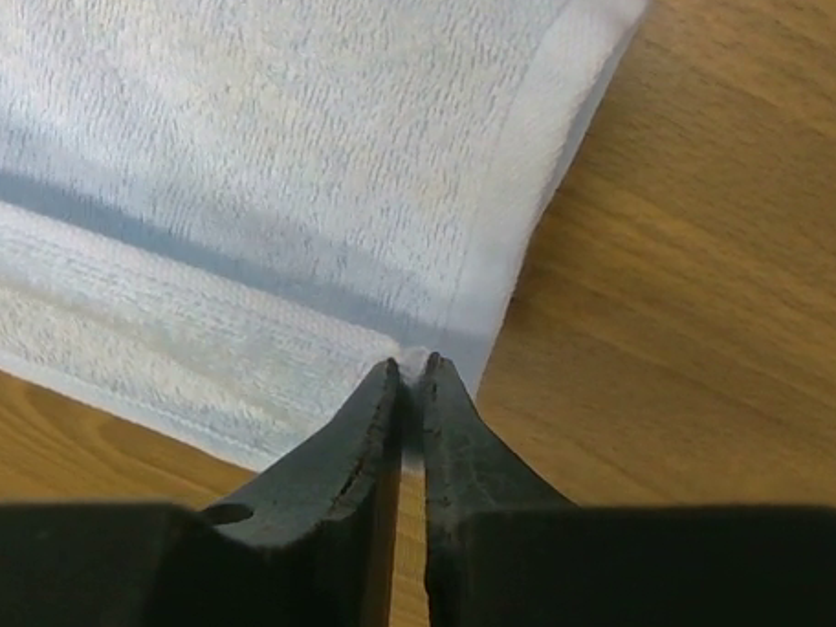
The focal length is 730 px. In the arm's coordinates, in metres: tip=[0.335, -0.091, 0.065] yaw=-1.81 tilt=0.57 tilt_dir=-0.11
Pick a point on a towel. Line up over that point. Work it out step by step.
Towel: pixel (219, 77)
Going straight down, the gripper lands at: (428, 324)
Error right in the picture ≈ -0.046 m
Error up in the picture ≈ 0.059 m
Picture right, in the arm's axes = (cos(yaw), sin(yaw)) = (cos(-1.81), sin(-1.81)) = (-0.237, -0.972)
Picture up, in the arm's axes = (-sin(yaw), cos(yaw)) = (0.972, -0.237)
Move = error right · picture right + error up · picture up = -0.046 · (-0.237, -0.972) + 0.059 · (0.972, -0.237) = (0.068, 0.031) m
New position = tip + move = (0.335, -0.091) + (0.068, 0.031) = (0.403, -0.060) m
Length of the move = √(0.068² + 0.031²) = 0.075 m
Already lined up (within 0.02 m)? 0.075 ≥ 0.02, so no
